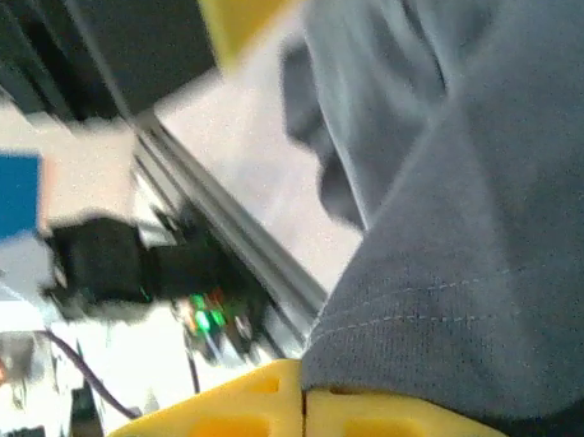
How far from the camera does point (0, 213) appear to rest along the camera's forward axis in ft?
2.168

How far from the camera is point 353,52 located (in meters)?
0.277

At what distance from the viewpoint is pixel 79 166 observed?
69.4 cm

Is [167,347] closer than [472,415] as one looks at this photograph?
No

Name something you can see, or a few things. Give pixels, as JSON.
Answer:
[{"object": "t-shirt", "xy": [532, 154]}]

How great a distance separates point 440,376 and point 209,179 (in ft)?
1.461

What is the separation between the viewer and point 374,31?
269 mm

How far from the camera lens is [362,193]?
0.871 feet

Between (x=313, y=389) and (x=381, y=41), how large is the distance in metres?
0.228

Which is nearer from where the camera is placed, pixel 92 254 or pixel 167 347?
pixel 92 254

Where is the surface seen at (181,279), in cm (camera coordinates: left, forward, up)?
(9.9, 45.1, -5.5)

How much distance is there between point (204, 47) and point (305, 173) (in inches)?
9.15

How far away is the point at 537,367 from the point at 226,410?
56 mm

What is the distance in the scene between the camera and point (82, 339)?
109.3cm

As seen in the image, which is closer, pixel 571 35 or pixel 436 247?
pixel 436 247

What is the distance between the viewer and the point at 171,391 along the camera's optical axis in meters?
0.622

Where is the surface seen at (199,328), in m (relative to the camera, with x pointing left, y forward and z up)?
(0.090, 0.494, -0.107)

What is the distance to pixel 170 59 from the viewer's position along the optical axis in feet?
0.436
